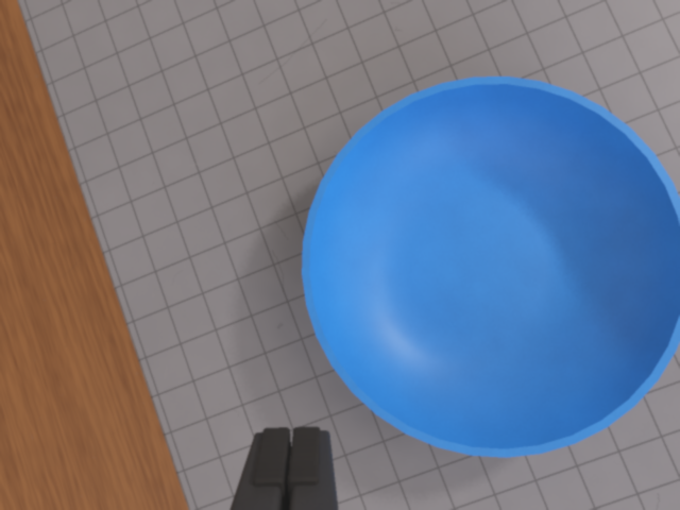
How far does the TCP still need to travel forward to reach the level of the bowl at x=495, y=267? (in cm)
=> Along where the gripper points, the separation between its tips and the bowl at x=495, y=267 is 9.9 centimetres.
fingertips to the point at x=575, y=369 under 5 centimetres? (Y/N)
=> N
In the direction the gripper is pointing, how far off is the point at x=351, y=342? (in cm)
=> The approach-axis offset between the TCP and the point at x=351, y=342 is 8.0 centimetres.
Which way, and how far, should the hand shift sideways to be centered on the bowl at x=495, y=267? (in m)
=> The side-to-side move that centers the gripper on the bowl at x=495, y=267 is 0.079 metres to the right.
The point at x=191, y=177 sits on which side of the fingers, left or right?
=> To center on the point at x=191, y=177, the arm must translate left.
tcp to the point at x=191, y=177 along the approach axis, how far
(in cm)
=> Moving straight along its axis, the tool tip reaches the level of the point at x=191, y=177 after 13.5 centimetres.
